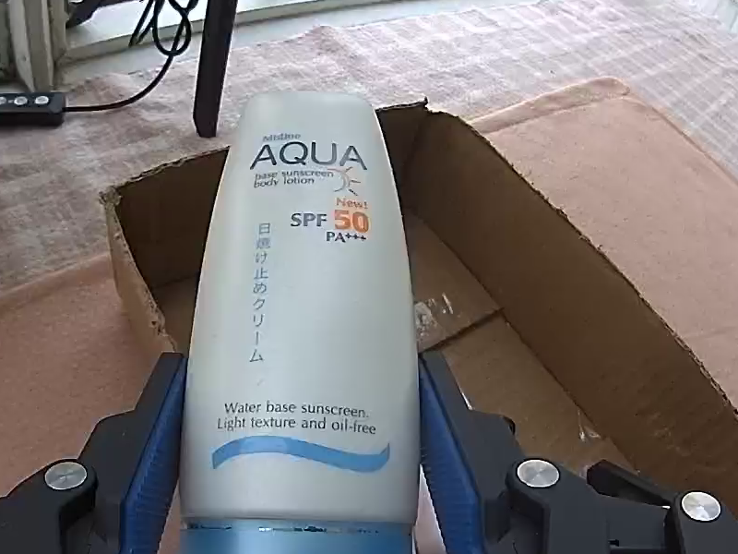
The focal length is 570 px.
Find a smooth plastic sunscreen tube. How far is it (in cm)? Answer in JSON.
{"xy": [304, 307], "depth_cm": 10.0}
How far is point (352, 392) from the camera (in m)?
0.094
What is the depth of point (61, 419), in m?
0.193
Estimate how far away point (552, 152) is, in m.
0.364
